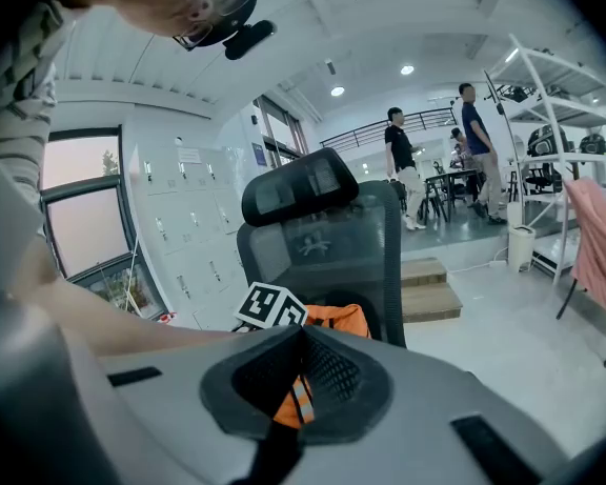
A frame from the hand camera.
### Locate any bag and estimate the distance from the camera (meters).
(339, 322), 0.327 m

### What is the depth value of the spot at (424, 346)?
0.718 m

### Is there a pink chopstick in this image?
No

